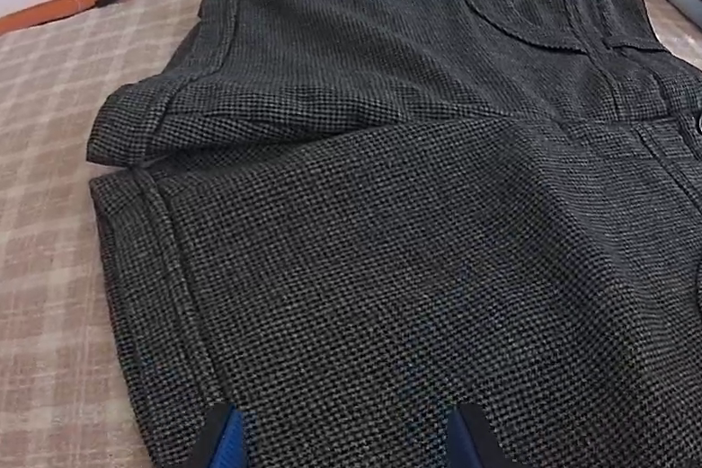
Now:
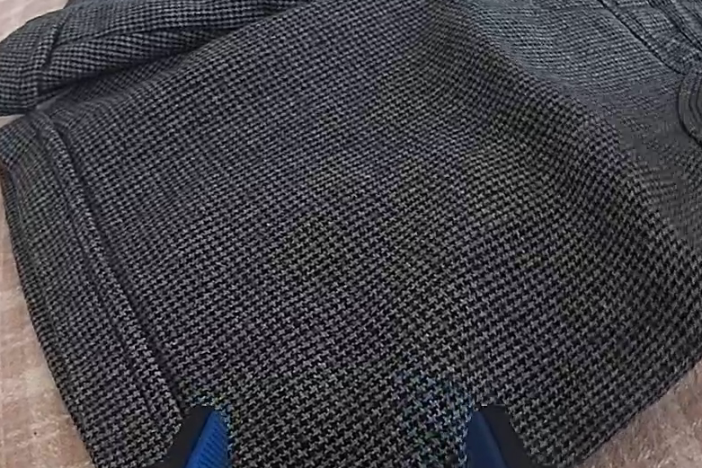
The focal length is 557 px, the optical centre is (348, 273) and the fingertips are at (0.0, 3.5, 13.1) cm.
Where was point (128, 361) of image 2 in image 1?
[206, 414]
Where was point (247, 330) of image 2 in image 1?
[309, 408]
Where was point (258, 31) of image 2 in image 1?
[350, 144]
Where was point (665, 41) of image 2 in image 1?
out of view
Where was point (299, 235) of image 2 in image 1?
[363, 338]
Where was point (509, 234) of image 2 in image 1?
[529, 368]
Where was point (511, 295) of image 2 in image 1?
[520, 419]
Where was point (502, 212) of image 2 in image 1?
[528, 348]
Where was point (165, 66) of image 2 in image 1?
[264, 156]
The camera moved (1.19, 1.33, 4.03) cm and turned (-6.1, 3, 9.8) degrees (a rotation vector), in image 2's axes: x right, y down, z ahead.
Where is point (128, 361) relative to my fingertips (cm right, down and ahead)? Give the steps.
Match in image 1: (206, 414)
Lens distortion: too large to triangulate
Depth by eye ≈ 15.8 cm
Right of the camera ≈ -6.7 cm
Down from the camera ≈ 2.7 cm
Offset = (right, down, depth) - fingertips = (-6.7, 2.7, 15.8) - (0.0, 3.5, 13.1) = (-6.7, -0.8, 2.7) cm
Between the fingers? no
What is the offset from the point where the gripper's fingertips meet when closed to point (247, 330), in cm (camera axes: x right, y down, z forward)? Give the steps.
Match in image 1: (309, 408)
Lens distortion: small
With the camera's turn undone = (309, 408) rotated by (6.1, -3, -9.8) degrees = (299, 354)
Shift in x = 299 - 247 = 52 px
Pixels from centre = 299 - 348 = -49 px
Depth = (focal length · move right - pixels from centre · move ahead) / shift = (557 · 1.19 - (-49) · 4.03) / 52 = (662.83 - (-197.47)) / 52 = 860.3 / 52 = 16.5 cm
Right of the camera = (x - centre x) · depth / focal length = (247 - 348) · 16.5 / 557 = -3.0 cm
Down from the camera = (y - centre y) · depth / focal length = (330 - 273) · 16.5 / 557 = 1.7 cm
Offset = (right, down, depth) - fingertips = (-3.0, 1.7, 16.5) - (0.0, 3.5, 13.1) = (-3.0, -1.8, 3.4) cm
Between the fingers? no
